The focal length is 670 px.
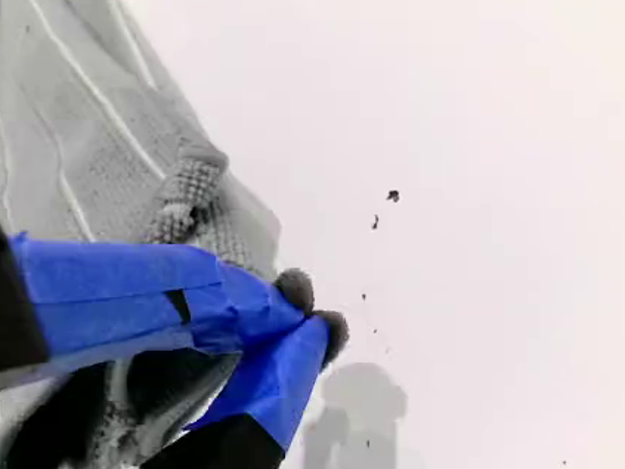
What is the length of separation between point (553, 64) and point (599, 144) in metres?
0.026

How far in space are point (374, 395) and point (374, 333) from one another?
1.5 cm

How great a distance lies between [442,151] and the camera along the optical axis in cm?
16.8

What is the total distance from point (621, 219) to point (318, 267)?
77 mm

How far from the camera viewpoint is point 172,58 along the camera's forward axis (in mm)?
258

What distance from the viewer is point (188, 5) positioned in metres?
0.266

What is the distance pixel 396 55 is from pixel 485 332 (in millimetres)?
86

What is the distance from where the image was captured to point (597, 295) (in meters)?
0.132

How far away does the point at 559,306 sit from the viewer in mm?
135

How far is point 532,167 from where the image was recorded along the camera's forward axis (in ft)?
0.497

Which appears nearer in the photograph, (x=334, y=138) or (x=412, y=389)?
(x=412, y=389)

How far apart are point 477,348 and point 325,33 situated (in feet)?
0.379

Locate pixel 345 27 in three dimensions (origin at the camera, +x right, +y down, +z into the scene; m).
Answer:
(0.010, -0.063, 0.207)

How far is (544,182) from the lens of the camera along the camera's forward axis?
148mm

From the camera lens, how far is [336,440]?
0.156 meters

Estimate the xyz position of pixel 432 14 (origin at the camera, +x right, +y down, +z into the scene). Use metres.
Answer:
(0.034, -0.062, 0.188)

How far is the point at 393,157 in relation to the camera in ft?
0.579

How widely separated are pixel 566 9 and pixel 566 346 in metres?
0.084

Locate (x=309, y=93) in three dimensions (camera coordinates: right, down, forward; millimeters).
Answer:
(-1, -43, 205)

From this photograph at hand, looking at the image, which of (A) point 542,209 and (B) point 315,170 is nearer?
(A) point 542,209
